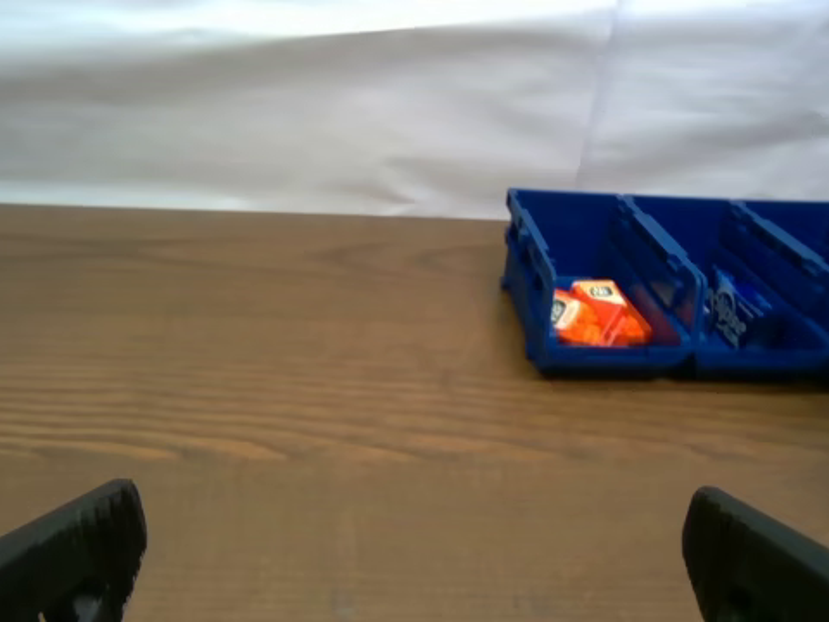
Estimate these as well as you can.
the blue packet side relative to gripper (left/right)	Right.
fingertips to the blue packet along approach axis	30.0 centimetres.
